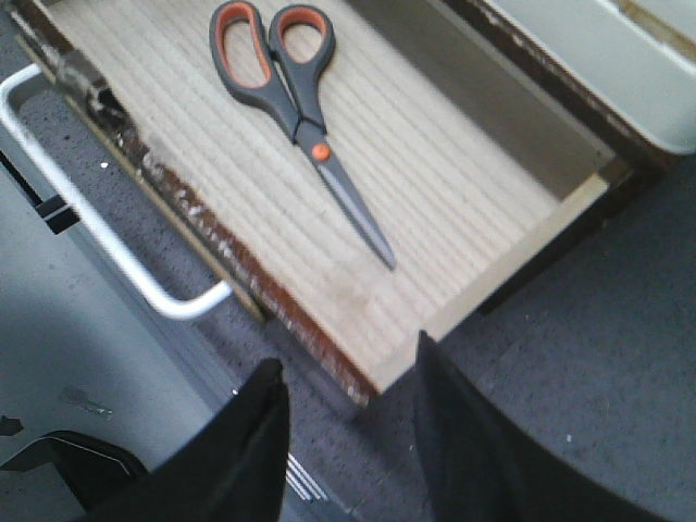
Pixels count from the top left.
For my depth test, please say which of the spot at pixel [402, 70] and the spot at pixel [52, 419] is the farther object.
The spot at pixel [52, 419].
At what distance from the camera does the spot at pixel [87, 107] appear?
9.6 in.
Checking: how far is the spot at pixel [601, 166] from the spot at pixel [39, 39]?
10.7 in.
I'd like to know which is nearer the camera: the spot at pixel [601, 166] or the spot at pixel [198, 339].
The spot at pixel [601, 166].
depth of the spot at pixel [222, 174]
11.8 in.
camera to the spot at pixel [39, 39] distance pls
9.6 in.
